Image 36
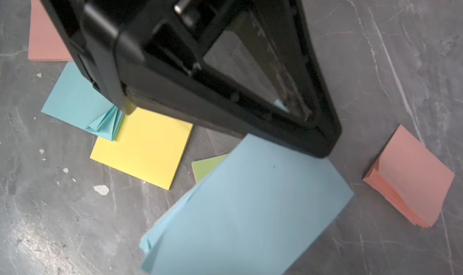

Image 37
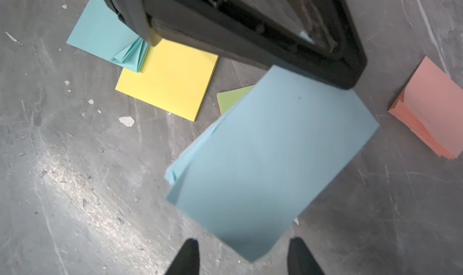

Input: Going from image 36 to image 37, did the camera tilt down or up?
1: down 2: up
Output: 1: down
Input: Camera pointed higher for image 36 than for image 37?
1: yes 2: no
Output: 1: yes
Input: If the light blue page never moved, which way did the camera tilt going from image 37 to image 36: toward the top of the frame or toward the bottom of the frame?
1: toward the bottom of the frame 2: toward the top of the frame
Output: 2: toward the top of the frame
